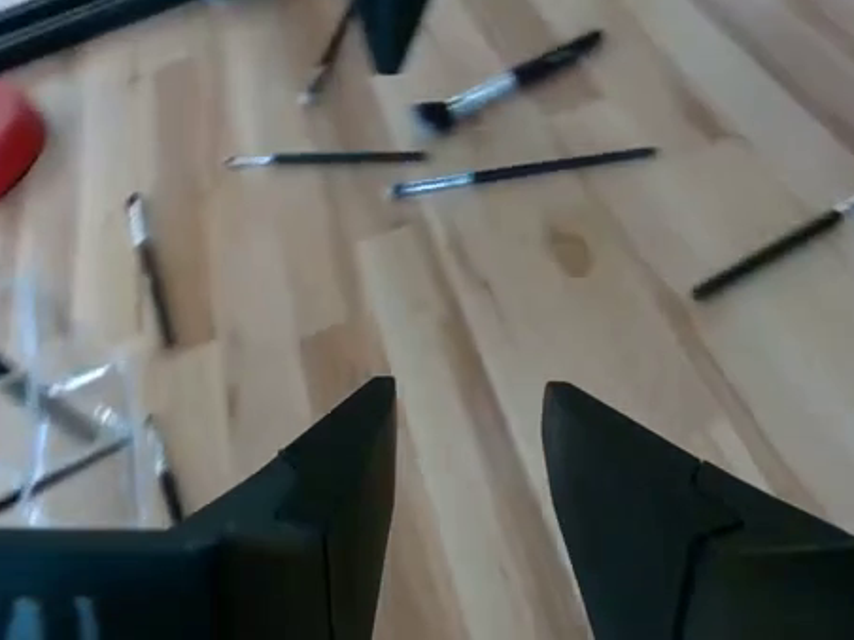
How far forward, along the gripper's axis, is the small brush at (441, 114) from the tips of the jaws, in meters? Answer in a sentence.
The forward offset of the small brush at (441, 114) from the gripper's fingertips along the tool axis is 0.301 meters.
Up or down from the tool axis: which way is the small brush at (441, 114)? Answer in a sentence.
For pointing at the small brush at (441, 114), the required vertical shift in gripper coordinates is up.
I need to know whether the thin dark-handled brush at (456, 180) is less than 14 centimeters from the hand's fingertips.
Nope.
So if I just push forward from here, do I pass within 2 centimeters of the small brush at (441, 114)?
Nope.
